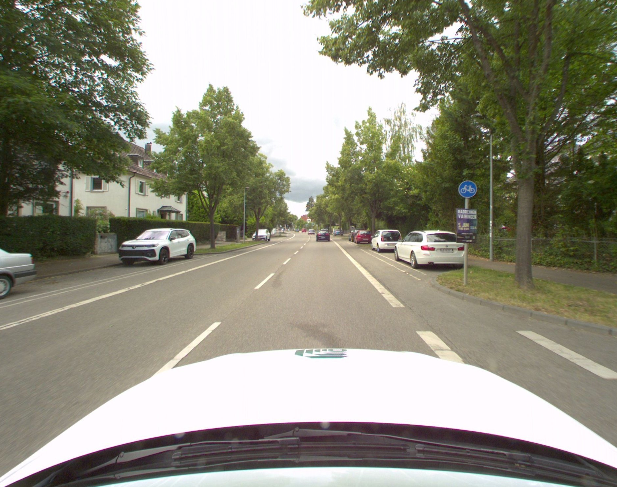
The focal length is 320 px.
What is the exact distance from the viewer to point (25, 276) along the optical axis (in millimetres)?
8218

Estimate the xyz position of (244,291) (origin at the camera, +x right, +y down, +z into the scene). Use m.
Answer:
(-1.62, 1.18, 8.22)

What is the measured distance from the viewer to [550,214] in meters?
13.3

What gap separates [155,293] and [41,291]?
10.5 ft

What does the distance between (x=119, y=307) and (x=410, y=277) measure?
765 centimetres

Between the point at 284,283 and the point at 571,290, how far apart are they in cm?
682

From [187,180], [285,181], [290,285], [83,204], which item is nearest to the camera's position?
[290,285]

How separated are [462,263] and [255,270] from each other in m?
7.75

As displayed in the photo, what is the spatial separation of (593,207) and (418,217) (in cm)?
1692

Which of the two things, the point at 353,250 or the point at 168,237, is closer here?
the point at 168,237

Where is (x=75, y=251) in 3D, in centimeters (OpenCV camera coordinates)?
(-1098, 33, 1542)

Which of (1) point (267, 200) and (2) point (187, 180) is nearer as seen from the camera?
(2) point (187, 180)

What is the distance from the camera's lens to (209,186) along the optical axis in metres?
21.1

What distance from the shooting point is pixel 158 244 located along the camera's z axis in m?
14.5

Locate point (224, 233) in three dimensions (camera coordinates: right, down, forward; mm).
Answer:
(-9544, -1200, 36892)

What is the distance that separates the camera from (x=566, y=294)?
6395 mm

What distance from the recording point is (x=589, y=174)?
34.0ft

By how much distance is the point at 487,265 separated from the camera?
1207 centimetres

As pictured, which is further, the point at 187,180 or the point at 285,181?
the point at 285,181

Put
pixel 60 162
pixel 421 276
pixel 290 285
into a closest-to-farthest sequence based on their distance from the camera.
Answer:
pixel 290 285 → pixel 421 276 → pixel 60 162

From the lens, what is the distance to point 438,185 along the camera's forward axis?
655 inches

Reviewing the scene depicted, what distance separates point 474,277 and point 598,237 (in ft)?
22.3

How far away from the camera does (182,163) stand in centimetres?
2003
